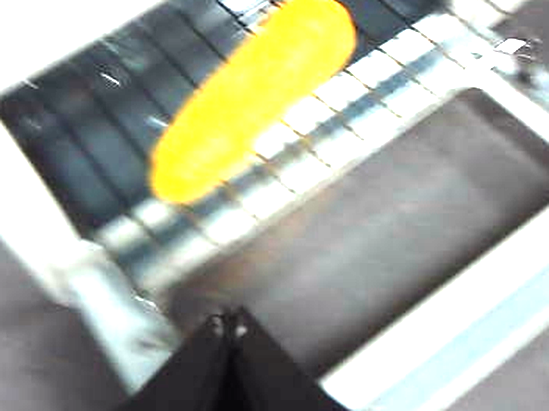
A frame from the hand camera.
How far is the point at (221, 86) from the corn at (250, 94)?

about 0.6 inches

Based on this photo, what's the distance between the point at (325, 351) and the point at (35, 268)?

about 6.4 inches

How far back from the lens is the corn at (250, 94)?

about 13.4 inches

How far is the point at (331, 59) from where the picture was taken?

about 14.1 inches

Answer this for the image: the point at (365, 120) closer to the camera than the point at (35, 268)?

no

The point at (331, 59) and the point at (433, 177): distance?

about 4.7 inches

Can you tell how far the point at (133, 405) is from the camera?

about 3.6 inches

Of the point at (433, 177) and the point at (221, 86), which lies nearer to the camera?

the point at (221, 86)

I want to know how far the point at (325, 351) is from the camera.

about 15.5 inches

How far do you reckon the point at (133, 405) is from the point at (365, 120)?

about 14.2 inches

